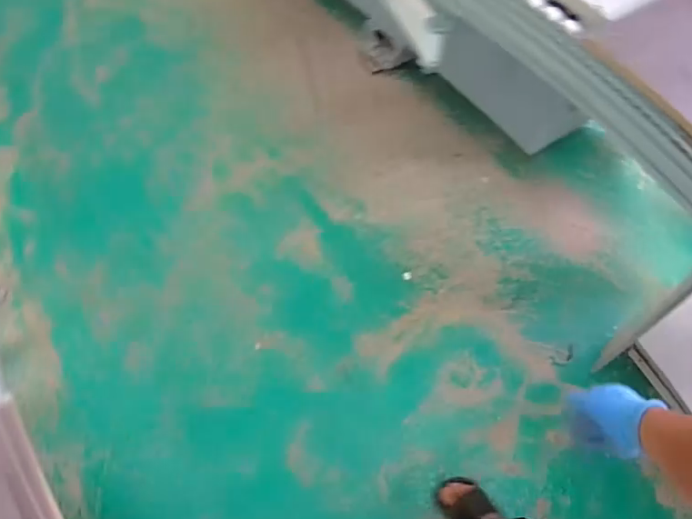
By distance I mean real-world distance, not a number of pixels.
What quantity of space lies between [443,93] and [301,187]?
653 mm

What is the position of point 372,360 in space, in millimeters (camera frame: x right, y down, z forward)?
(73, 270, 1482)

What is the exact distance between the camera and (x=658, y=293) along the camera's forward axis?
164.7 cm

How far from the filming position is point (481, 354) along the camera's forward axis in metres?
1.528

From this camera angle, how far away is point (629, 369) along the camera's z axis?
1.510 metres

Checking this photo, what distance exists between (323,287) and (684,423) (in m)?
1.211

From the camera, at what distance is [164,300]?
1.541 m

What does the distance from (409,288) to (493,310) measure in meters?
0.257

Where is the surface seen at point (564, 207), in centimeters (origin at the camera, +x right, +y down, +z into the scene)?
(74.6, -18.2, 180.0)

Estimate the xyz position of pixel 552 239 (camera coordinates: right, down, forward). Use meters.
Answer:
(0.675, -0.068, 1.743)

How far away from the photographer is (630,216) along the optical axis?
69.86 inches

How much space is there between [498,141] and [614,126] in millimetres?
1063

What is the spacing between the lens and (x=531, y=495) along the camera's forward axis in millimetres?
1347

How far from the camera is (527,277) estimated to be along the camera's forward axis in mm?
1667

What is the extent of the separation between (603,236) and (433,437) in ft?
2.993

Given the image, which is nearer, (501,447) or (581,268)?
(501,447)

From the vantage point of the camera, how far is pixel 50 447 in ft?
4.268

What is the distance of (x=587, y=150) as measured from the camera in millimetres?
1833

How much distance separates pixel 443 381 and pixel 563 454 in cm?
40.5
